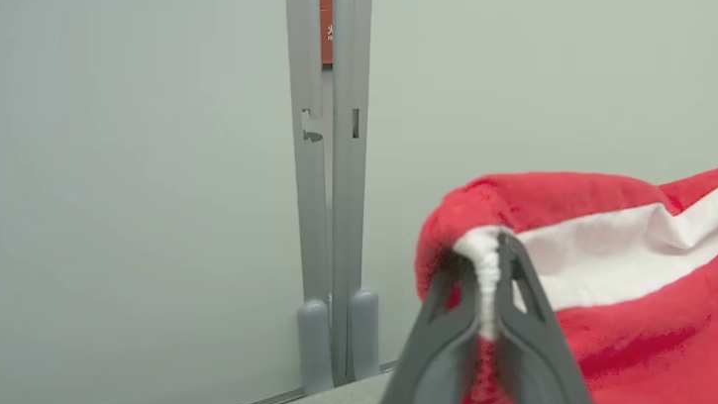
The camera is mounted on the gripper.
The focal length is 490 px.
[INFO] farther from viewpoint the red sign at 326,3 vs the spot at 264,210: spot at 264,210
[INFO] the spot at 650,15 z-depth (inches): 24.6
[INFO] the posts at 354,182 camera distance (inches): 24.1
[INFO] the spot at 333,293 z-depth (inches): 27.0
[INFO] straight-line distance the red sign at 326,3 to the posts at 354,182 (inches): 8.1
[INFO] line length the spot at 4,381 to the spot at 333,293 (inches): 14.6
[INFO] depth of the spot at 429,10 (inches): 21.1
